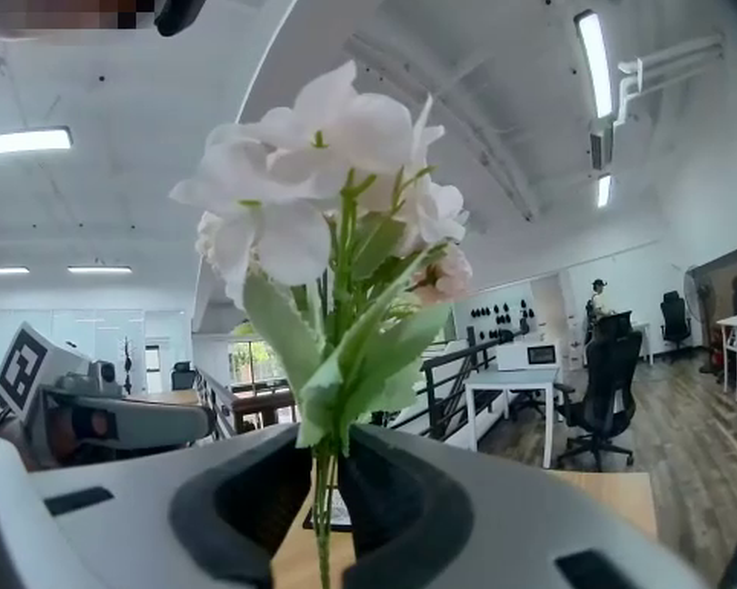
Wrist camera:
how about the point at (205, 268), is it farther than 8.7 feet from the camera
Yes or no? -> No
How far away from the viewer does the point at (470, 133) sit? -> 7.8 feet
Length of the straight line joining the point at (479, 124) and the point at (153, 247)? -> 20.0 feet
